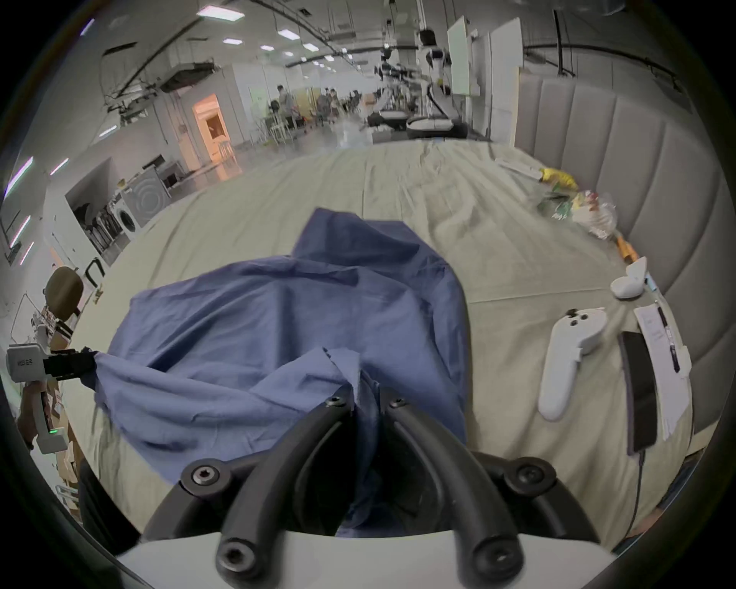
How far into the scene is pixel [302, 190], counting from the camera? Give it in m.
0.491
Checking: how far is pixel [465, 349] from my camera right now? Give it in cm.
19.4
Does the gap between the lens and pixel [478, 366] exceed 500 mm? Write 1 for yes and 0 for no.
0
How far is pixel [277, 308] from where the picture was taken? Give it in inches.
9.5
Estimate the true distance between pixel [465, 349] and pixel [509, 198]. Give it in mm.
368
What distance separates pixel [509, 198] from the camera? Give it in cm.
36.6
